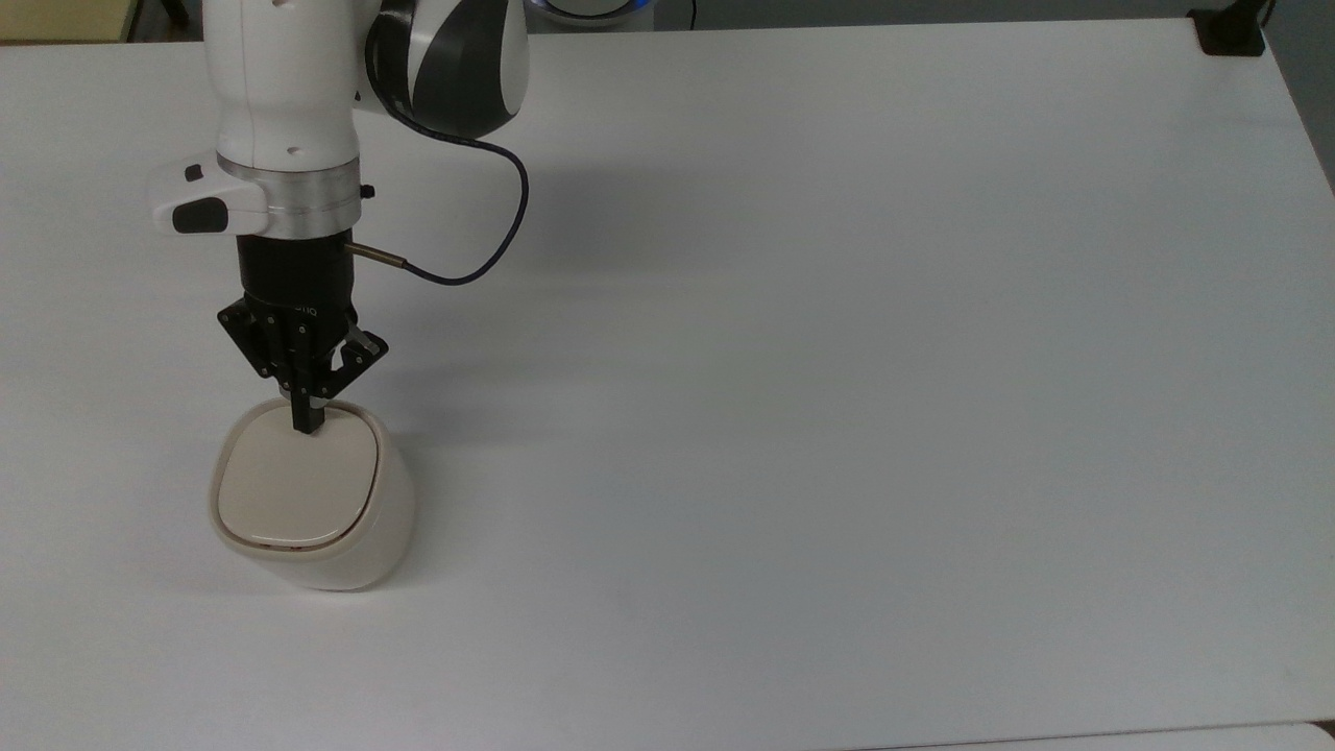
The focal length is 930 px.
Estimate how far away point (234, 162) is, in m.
0.573
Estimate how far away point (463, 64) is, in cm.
60.0
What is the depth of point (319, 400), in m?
0.711
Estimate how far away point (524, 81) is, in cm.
64.4
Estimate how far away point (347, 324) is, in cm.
66.9
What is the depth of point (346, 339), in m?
0.670
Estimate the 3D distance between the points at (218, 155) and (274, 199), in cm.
4.5
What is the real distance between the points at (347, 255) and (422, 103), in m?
0.117
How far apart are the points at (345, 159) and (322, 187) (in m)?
0.026
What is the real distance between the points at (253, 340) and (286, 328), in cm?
3.9
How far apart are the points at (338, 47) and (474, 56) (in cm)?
8.5
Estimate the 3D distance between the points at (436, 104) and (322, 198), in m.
0.098
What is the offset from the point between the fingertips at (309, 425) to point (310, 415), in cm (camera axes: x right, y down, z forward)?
0.7, -0.8, -1.6
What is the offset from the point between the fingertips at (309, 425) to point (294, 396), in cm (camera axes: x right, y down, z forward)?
-0.1, -2.3, -2.7
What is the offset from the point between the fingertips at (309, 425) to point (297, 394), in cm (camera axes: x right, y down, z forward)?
0.1, -2.4, -2.6
